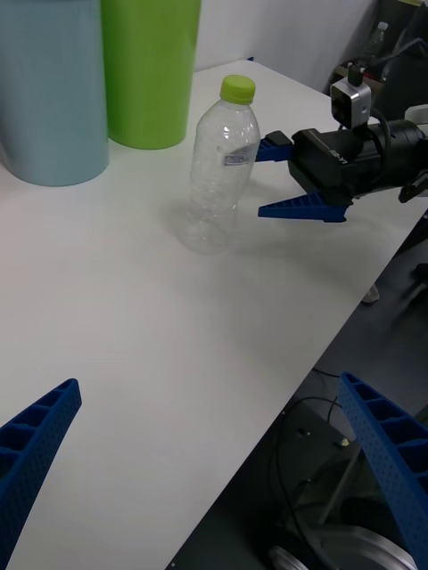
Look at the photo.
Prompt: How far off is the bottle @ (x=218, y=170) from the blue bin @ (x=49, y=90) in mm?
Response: Close to 225mm.

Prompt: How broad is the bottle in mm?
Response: Approximately 64mm.

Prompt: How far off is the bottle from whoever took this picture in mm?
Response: About 356mm.

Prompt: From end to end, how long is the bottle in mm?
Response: 205mm, roughly.

